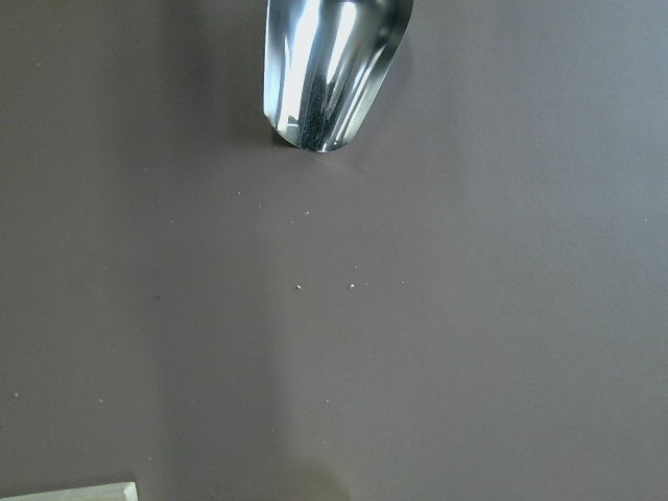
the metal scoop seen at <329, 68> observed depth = 33.6 cm
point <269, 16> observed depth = 32.6 cm
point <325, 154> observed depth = 36.0 cm
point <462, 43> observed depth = 35.7 cm
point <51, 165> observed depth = 36.5 cm
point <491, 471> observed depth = 35.6 cm
